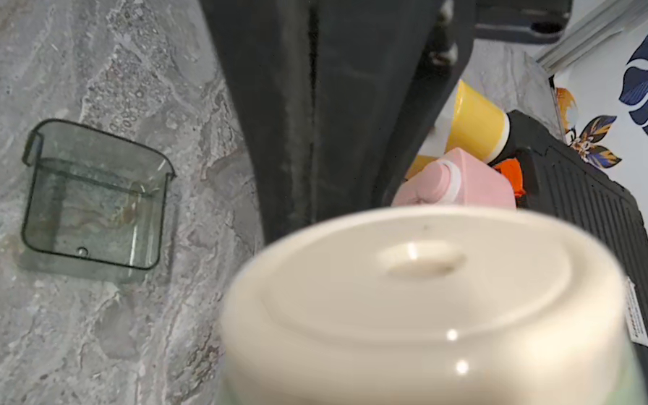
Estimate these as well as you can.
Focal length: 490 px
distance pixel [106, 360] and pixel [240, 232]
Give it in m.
Roughly 0.094 m.

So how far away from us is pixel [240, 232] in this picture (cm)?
Approximately 29.7 cm.

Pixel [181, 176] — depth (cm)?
Somewhere near 29.1 cm.

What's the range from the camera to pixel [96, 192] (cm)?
I'd say 26.2 cm.

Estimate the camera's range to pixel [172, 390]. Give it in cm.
Roughly 23.9 cm.

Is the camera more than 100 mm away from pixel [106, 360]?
yes

